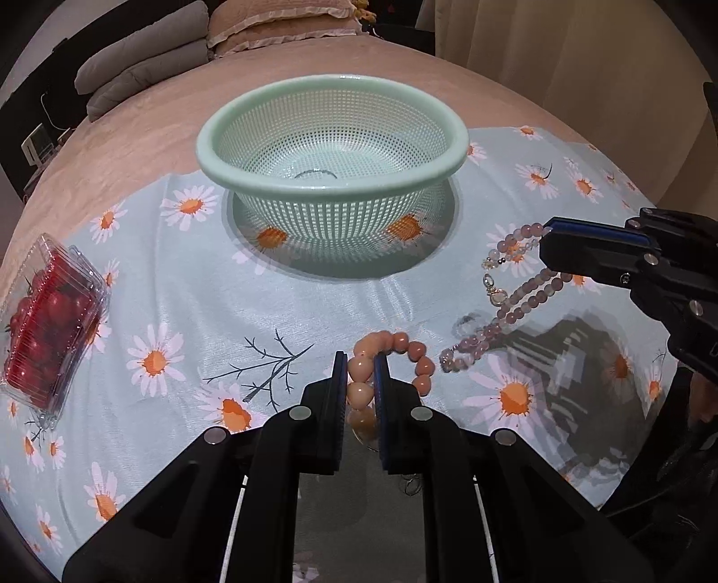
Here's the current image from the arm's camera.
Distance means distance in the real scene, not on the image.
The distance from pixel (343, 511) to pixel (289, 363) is 94 millimeters.
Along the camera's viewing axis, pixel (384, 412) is 81 millimeters out.
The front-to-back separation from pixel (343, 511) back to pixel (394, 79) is 306 millimeters.
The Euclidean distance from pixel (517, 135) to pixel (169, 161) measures 489 millimeters.
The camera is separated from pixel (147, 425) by 126 millimeters.
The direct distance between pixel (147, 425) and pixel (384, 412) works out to 160 millimeters.
